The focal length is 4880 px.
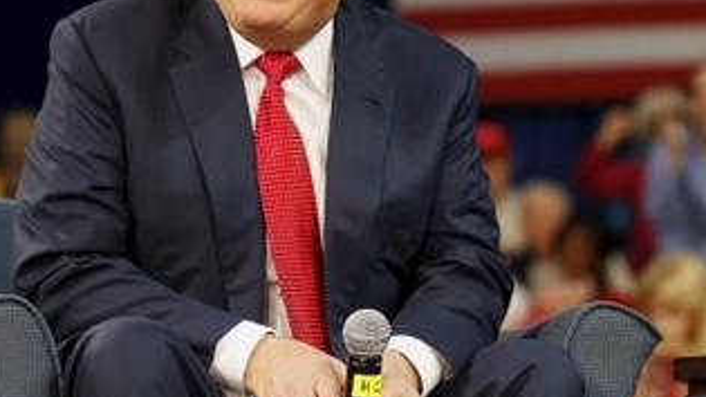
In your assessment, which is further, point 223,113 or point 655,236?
point 655,236

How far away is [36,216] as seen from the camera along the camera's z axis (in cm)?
577

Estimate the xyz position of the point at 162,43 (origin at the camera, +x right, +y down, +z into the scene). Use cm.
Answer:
(-24, -19, 602)

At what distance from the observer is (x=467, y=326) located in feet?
18.9

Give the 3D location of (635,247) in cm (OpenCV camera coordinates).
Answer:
(76, 13, 1315)

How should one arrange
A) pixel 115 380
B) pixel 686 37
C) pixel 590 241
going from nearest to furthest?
pixel 115 380 < pixel 590 241 < pixel 686 37

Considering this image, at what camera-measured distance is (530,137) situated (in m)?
16.9

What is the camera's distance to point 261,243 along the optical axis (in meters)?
5.82

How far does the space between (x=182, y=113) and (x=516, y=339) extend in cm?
53

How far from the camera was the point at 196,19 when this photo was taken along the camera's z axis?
6.08 metres

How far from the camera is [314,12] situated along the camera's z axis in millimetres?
6007

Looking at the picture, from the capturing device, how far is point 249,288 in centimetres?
579

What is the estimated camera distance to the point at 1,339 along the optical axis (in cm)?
530

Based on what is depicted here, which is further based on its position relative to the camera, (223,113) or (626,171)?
(626,171)

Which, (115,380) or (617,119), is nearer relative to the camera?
(115,380)

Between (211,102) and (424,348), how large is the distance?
20.0 inches

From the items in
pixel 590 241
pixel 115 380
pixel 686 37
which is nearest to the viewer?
pixel 115 380

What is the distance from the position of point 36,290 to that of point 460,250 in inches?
23.2

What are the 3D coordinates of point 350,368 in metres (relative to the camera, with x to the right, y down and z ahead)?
(0.00, 0.19, 5.30)

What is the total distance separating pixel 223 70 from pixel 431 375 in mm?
614

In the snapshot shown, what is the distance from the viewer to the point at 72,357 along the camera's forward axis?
17.5 feet

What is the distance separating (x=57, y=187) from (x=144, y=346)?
1.97 ft

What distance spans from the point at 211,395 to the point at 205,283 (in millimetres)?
503
